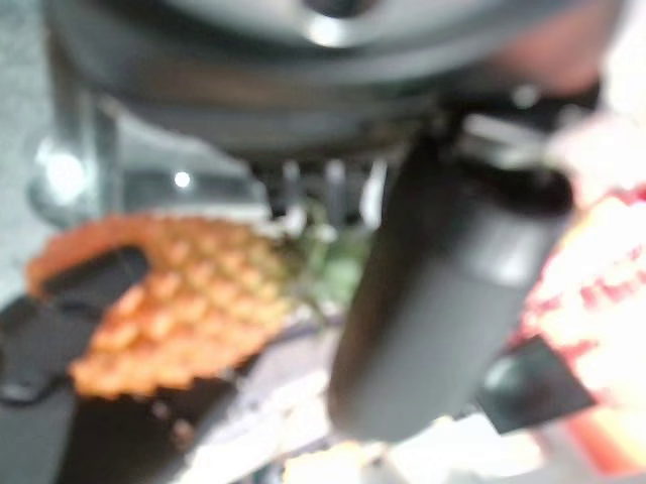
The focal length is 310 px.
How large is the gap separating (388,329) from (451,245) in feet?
0.084

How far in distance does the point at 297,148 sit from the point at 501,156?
0.039 metres

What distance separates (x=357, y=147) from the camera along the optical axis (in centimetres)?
6.4

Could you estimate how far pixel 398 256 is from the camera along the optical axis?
0.061 metres

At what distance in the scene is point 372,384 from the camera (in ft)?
0.260

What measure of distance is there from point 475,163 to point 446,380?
0.047 meters

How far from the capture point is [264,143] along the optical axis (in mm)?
64

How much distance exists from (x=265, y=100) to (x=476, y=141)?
0.035 meters

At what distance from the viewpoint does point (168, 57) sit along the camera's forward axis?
42mm

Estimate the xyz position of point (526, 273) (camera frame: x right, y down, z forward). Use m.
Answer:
(0.032, 0.003, 0.051)

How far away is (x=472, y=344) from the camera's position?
0.204 feet

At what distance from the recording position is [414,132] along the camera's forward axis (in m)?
0.059

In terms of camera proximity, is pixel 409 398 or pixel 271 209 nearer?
pixel 409 398

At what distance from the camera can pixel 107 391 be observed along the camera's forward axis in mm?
138

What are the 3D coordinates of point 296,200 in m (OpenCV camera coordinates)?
(-0.020, -0.026, 0.149)

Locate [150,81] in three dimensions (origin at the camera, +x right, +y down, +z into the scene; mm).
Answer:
(-29, -27, 47)

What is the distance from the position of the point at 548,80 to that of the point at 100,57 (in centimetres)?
6.4

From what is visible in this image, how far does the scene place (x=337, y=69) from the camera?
0.139ft

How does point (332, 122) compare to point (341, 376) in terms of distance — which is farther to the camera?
point (341, 376)

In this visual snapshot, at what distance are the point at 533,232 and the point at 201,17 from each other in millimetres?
56

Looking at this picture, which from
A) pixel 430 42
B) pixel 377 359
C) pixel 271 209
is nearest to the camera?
pixel 430 42

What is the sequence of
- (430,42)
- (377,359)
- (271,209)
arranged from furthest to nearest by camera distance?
(271,209)
(377,359)
(430,42)

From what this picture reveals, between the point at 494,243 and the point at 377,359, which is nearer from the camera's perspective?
the point at 494,243
